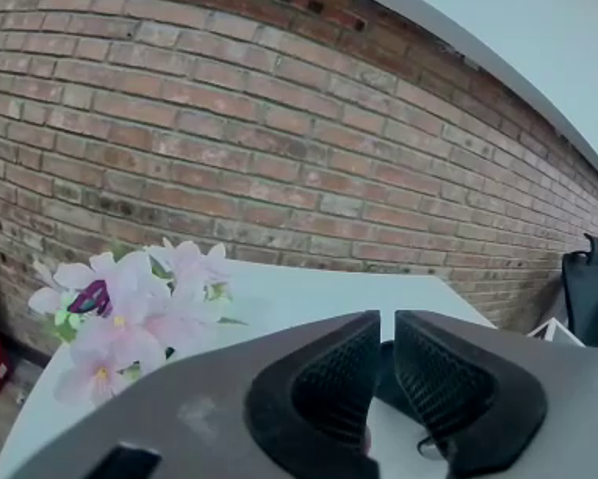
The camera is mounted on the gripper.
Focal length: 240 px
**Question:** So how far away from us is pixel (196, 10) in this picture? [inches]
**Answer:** approximately 16in

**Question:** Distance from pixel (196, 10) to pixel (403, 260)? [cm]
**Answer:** approximately 89cm

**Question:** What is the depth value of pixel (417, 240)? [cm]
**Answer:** approximately 69cm

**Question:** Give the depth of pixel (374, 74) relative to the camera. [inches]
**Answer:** approximately 19in

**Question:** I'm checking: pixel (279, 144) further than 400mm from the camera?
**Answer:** yes

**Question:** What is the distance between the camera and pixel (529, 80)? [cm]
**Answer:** approximately 35cm

